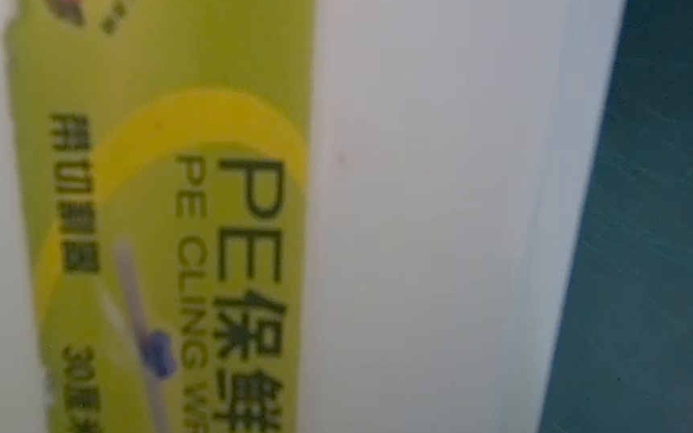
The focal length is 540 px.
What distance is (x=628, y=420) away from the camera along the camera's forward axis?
18.5 centimetres

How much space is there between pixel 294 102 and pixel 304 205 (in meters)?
0.01

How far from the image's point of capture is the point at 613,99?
15.2 cm

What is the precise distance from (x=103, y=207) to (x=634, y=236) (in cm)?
14.9

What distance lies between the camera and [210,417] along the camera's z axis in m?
0.07

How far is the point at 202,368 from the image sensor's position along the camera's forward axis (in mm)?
63

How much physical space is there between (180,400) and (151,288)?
0.047ft

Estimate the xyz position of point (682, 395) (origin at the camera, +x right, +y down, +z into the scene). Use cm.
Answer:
(9.1, 4.7, 18.3)

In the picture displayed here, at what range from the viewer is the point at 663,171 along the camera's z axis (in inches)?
6.28

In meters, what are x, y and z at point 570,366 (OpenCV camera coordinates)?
(0.061, 0.040, 0.178)

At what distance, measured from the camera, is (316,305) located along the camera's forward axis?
0.207ft

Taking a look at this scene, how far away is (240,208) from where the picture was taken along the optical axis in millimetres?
58

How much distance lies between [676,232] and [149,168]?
0.15 m

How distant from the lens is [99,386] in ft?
0.20

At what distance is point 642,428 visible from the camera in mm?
186

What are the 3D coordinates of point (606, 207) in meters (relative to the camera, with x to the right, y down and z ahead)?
(0.066, -0.003, 0.162)

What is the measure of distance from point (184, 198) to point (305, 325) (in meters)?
0.02
